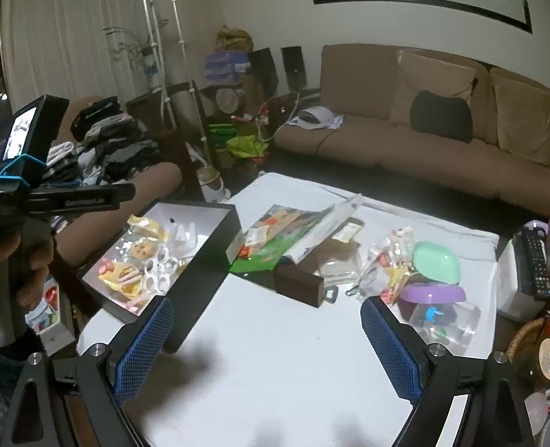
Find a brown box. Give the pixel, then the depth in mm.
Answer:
(300, 284), 462 mm

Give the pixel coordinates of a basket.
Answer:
[521,337]

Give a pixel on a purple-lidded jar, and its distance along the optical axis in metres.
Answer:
[439, 313], 0.322 metres

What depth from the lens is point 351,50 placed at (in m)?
1.39

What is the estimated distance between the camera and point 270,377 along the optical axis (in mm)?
373

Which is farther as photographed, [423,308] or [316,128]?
[316,128]

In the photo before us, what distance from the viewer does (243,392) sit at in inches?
13.85

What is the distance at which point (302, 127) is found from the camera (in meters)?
1.34

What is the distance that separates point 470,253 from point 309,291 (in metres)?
0.43

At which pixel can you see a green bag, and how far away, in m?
(272, 239), 0.623 m

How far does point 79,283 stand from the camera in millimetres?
807

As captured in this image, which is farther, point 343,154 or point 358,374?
point 343,154

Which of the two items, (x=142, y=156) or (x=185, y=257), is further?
(x=142, y=156)

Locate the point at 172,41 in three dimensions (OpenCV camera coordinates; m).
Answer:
(-0.782, -1.420, 1.461)

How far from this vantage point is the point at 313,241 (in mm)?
501

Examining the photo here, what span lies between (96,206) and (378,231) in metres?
0.62

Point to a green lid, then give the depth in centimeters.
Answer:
(435,262), 50.1 centimeters

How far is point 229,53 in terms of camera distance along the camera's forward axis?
5.569 ft

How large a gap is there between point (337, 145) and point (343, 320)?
3.179 ft

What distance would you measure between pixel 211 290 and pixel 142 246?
0.22 meters

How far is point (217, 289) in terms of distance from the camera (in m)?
0.54

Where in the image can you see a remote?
[535,260]

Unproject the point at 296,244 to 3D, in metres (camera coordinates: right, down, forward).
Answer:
(0.042, 0.042, 0.501)
